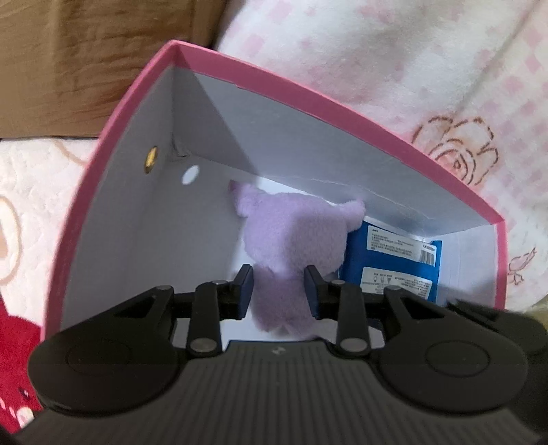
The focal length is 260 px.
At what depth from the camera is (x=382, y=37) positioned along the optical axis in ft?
0.344

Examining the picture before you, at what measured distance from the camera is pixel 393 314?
0.238ft

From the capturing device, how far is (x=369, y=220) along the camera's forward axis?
0.724 ft

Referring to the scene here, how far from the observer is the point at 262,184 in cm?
20.4

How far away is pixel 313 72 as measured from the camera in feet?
0.425

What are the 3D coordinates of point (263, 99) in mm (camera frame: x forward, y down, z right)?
(117, -54, -6)

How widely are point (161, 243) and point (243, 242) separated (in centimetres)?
6.1

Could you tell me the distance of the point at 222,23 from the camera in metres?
0.143

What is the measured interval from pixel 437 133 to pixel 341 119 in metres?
0.083

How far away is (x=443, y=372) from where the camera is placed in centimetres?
4.1

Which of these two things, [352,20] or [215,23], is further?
[215,23]

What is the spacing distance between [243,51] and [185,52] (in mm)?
57

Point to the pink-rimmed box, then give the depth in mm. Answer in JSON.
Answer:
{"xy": [308, 92], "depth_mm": 107}

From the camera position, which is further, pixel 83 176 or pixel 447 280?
pixel 447 280

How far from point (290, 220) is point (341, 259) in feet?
0.162

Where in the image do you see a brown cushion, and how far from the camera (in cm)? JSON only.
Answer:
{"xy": [85, 61], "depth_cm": 9.9}

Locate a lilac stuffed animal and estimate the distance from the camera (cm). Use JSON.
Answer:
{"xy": [294, 233], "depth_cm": 16.4}

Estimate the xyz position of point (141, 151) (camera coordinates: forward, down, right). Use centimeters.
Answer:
(11.8, -3.1, -6.9)

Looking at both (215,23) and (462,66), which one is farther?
(215,23)

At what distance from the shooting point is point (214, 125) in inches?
5.75
